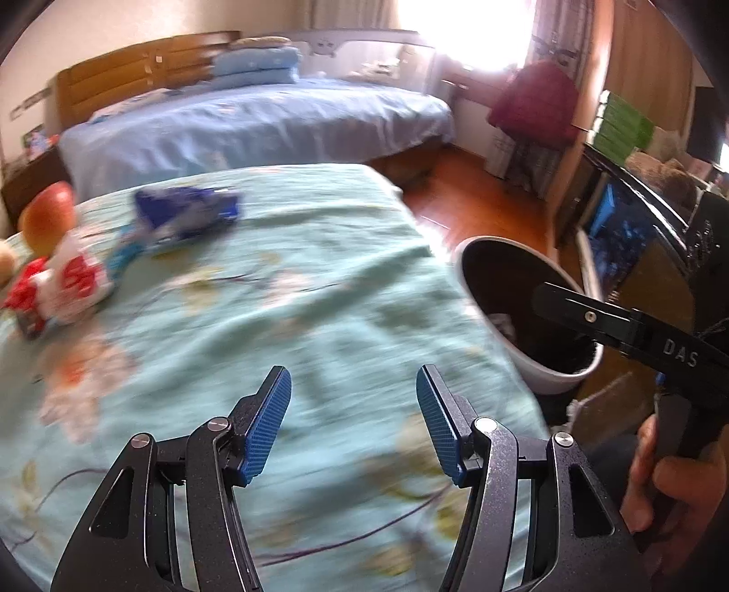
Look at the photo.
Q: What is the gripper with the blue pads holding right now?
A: Nothing, it's open and empty.
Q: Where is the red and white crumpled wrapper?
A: It is on the turquoise floral cloth, next to the reddish fruit.
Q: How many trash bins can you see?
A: One
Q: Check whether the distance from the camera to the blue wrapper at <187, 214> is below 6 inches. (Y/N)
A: N.
